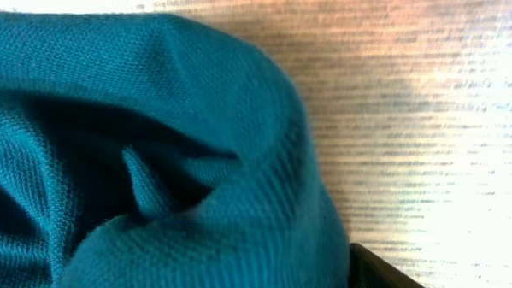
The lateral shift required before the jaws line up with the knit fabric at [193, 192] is 1.8 cm to the left.
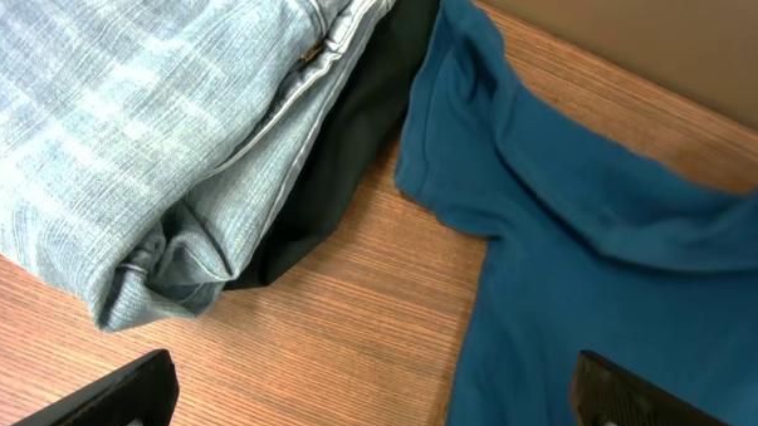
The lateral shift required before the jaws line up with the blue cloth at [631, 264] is 18.6 cm to the right.
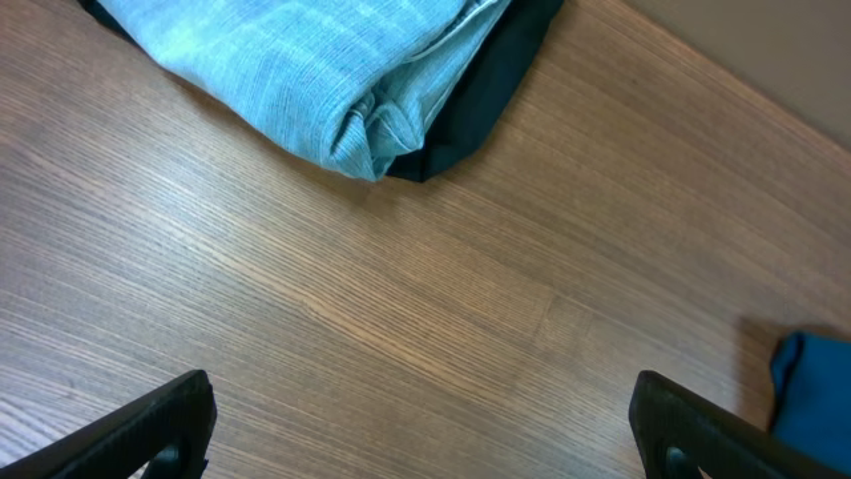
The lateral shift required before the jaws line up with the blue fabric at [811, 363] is 33.4 cm to the right.
